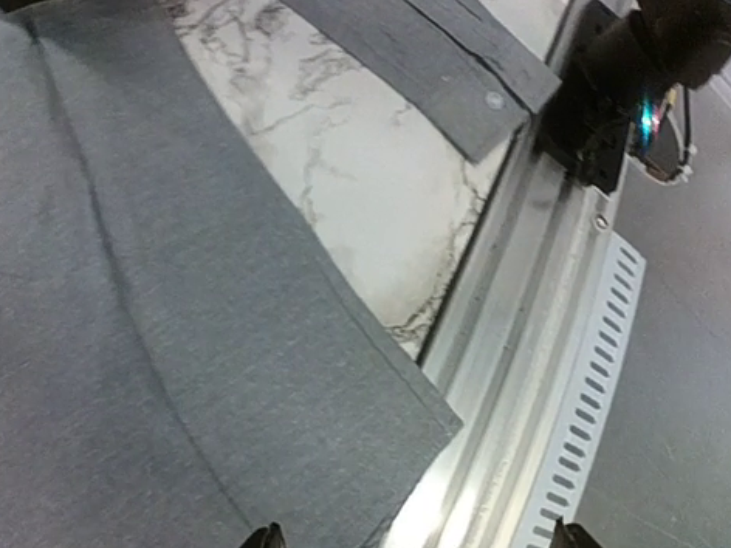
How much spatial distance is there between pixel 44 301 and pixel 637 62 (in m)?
0.36

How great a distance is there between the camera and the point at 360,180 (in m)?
0.27

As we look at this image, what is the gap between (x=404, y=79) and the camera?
0.957 feet

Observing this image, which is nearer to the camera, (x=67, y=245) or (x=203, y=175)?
(x=67, y=245)

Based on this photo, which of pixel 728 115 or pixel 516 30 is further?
pixel 728 115

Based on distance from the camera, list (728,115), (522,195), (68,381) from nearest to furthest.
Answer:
(68,381) < (522,195) < (728,115)

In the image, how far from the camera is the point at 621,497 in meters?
0.28

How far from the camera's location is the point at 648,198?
1.146 feet

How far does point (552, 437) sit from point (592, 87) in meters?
0.24

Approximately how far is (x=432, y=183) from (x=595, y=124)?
0.14 meters

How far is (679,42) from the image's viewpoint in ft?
0.81

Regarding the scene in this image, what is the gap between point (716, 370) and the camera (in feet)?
1.10

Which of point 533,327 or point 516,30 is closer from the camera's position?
point 533,327

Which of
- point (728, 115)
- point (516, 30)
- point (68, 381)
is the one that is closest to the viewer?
point (68, 381)

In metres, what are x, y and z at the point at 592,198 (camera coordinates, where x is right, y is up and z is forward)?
(0.152, 0.051, 0.326)

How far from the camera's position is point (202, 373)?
21.3 cm

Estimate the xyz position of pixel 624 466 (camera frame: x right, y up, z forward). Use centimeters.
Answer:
(16.0, -12.1, 28.3)

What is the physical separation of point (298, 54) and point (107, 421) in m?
0.21

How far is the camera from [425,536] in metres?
0.23

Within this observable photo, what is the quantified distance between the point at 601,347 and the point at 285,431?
199 mm

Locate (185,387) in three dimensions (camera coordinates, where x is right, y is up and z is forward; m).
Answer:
(-0.077, -0.047, 0.209)

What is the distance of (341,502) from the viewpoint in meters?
0.22

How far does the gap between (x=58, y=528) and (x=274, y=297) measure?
141 mm
